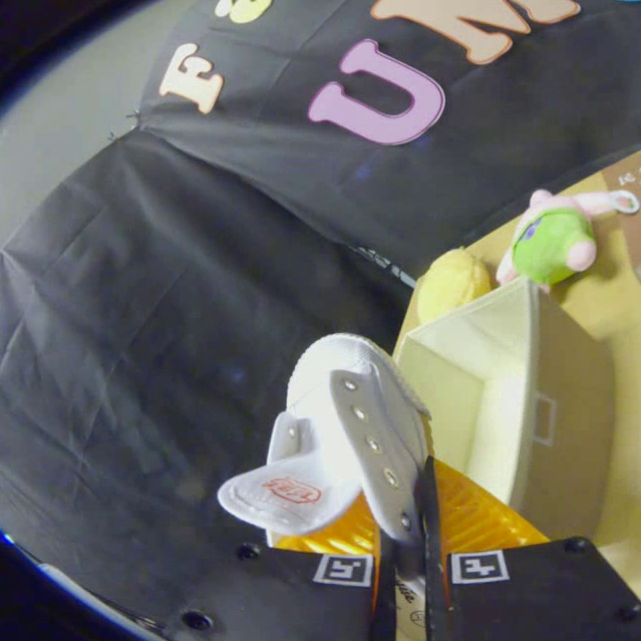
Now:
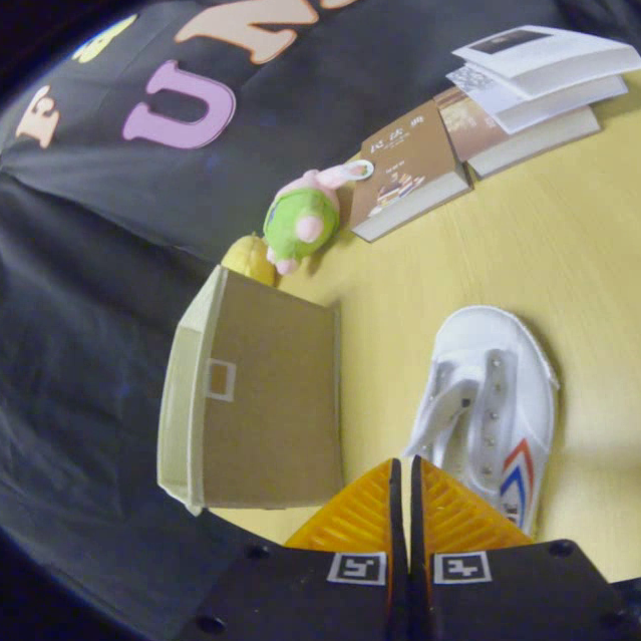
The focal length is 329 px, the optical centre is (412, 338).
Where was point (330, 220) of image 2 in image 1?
[594, 248]
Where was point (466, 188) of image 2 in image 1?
out of view
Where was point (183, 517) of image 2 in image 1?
hidden
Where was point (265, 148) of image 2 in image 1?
[475, 160]
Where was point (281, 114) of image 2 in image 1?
[496, 126]
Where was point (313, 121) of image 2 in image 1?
[529, 140]
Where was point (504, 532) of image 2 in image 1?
on the gripper
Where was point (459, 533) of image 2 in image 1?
on the gripper
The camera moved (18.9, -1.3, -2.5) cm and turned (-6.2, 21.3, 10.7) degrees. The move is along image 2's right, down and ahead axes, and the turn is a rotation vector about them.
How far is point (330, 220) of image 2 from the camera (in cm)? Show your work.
In image 1: (594, 248)
Lens distortion: too large to triangulate
Depth: about 46.1 cm
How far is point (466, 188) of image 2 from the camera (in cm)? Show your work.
In image 1: out of view, so can't triangulate
Depth: about 34.0 cm
